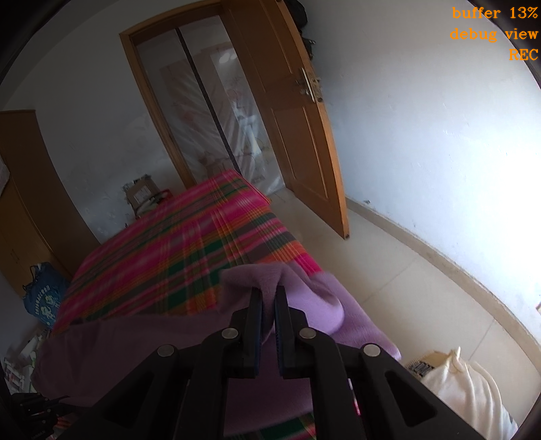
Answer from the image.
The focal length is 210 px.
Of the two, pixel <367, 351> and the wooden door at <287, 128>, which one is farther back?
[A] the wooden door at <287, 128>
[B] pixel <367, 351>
A

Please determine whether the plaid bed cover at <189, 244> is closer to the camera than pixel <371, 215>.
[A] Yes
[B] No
A

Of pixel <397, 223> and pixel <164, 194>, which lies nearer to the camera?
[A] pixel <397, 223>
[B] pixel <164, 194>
A

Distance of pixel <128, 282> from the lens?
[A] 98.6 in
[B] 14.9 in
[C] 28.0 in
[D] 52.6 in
B

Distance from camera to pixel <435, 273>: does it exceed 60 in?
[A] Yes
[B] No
B

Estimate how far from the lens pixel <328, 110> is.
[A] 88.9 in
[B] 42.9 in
B

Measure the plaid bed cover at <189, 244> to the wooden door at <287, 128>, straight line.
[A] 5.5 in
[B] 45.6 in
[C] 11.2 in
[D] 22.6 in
B

